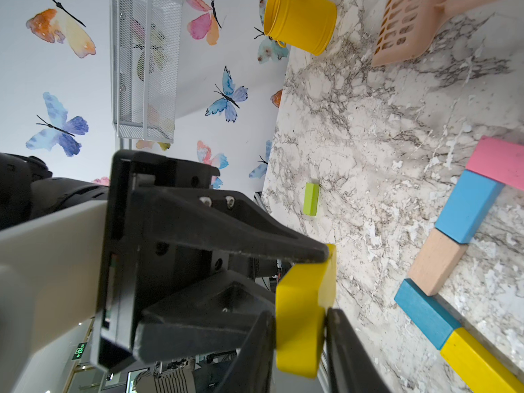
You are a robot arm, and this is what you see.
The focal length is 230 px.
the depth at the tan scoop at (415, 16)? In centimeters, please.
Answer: I'd estimate 25.6 cm.
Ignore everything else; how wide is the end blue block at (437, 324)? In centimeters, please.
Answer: The end blue block at (437, 324): about 3.2 cm.
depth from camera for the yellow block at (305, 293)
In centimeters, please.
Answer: Roughly 8.1 cm from the viewpoint.
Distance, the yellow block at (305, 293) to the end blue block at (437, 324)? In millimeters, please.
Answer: The distance is about 209 mm.
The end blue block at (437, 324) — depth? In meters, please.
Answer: That's 0.218 m.
